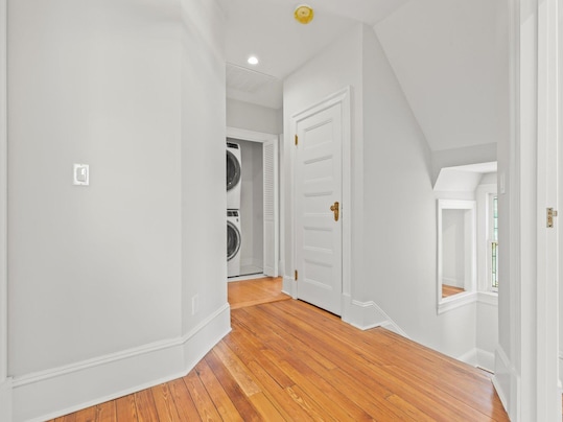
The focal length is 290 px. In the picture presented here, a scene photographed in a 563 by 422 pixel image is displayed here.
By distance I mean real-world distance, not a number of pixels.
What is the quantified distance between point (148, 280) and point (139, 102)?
98 centimetres

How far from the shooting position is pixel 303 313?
2749 mm

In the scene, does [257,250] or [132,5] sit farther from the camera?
[257,250]

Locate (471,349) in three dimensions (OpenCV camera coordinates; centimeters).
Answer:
(231, 168, 345)

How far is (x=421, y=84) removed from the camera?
2.58 meters

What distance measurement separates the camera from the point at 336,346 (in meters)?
2.07

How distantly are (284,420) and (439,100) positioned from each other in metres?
2.71

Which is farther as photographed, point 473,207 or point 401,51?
point 473,207

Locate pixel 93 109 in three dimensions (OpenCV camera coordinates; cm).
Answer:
(-95, -51, 149)

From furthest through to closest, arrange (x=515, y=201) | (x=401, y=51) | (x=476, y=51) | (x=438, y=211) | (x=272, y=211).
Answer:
(x=272, y=211)
(x=438, y=211)
(x=401, y=51)
(x=476, y=51)
(x=515, y=201)

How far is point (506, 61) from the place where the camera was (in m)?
1.46

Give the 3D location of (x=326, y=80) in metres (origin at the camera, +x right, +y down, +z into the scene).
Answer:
(0.44, -1.27, 2.83)

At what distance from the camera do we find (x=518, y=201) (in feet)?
4.08

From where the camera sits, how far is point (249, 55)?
118 inches

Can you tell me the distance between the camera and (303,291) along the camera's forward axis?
311cm

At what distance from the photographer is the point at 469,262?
3509 millimetres

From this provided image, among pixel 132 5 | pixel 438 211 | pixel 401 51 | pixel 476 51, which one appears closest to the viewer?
pixel 132 5

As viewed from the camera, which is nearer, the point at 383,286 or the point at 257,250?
the point at 383,286

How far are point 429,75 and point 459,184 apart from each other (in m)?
1.39

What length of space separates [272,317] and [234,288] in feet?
3.84

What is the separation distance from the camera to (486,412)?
1.34 meters

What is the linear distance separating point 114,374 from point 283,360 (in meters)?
0.95

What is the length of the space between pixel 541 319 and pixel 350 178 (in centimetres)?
162
